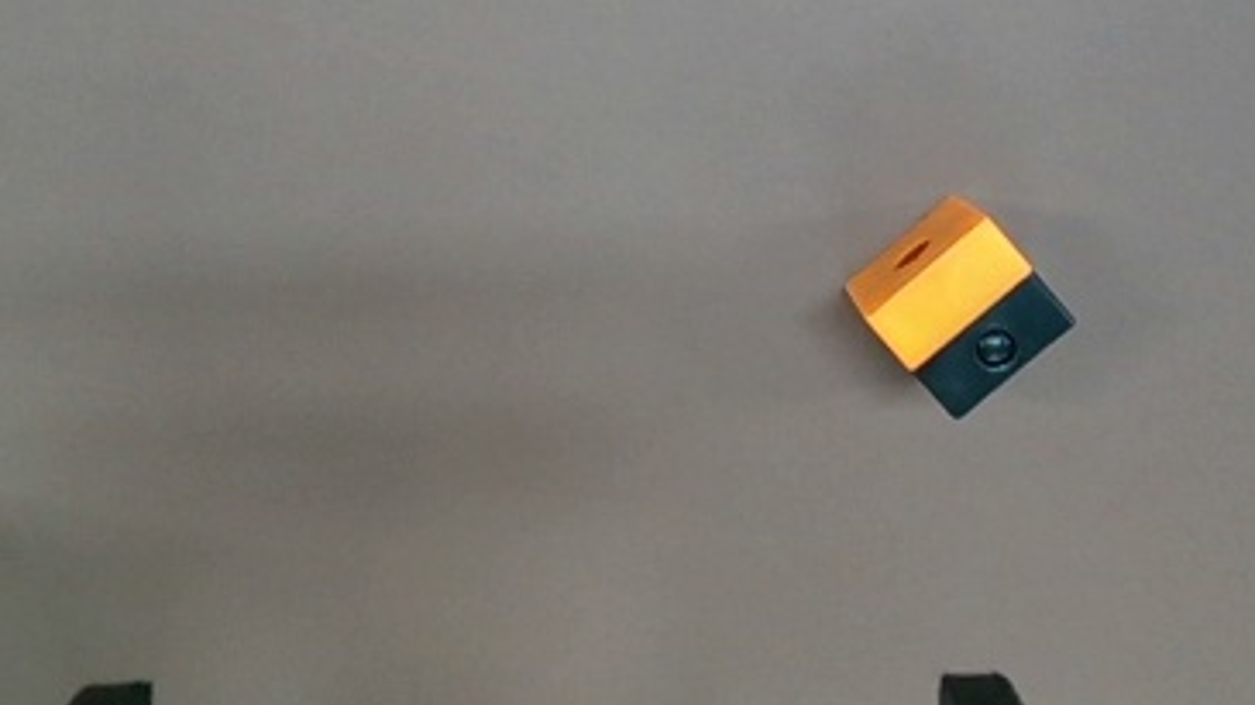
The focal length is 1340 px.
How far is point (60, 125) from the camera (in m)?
0.668
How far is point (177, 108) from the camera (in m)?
0.665
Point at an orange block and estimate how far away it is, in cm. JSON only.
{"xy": [954, 263], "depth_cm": 59.2}
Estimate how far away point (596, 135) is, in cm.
66.3
